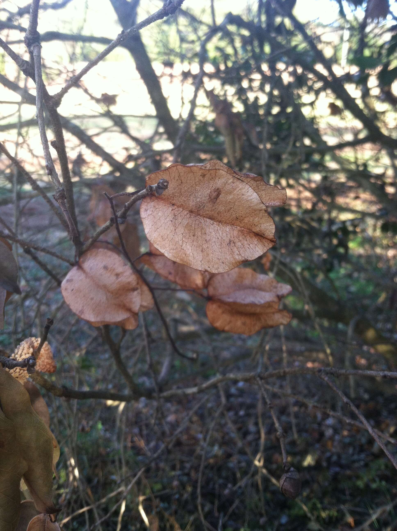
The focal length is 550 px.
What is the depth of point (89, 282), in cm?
31.0
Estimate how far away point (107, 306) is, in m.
0.31
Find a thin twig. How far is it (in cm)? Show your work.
Position in the image: (46, 145)
Endpoints: (33, 2), (73, 240)
Span in the image = √((73 − 33)² + (240 − 2)²) = 241 px
Physical span ≈ 11.5 cm
Depth = focal length × physical span ÷ span in the image = 550 × 11.5 ÷ 241 = 26.2 cm
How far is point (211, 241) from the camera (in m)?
0.26
